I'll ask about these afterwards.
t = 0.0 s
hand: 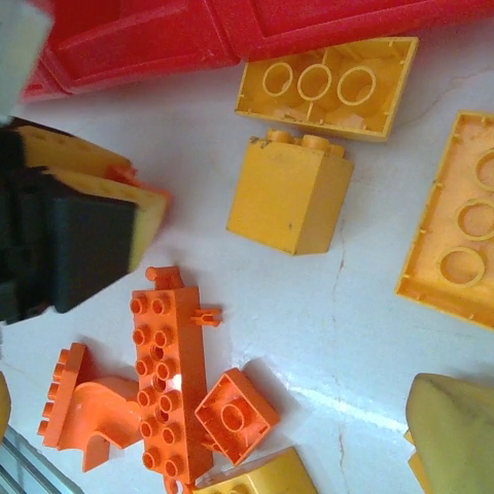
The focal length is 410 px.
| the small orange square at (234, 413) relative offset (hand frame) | Right by 0.5 inches, then down by 3.3 inches, then forward by 2.6 inches |
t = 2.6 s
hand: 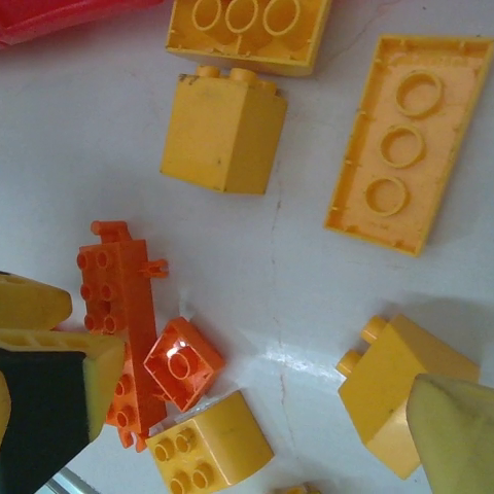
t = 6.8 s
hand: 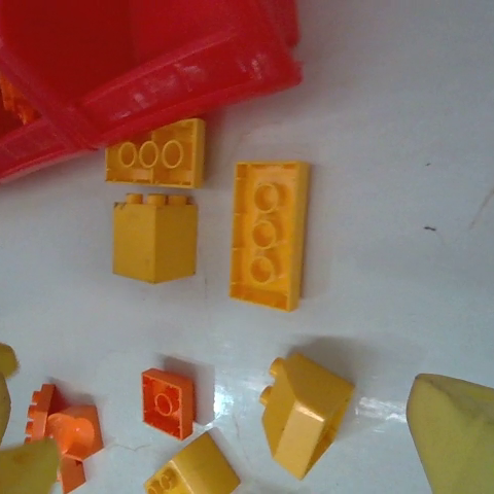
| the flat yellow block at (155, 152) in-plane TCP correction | Left by 1.1 inches, then up by 0.9 inches |
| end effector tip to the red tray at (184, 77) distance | 4.8 inches |
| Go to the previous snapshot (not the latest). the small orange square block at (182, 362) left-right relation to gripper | Left |
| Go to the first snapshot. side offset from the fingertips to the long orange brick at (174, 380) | Left by 0.6 inches |
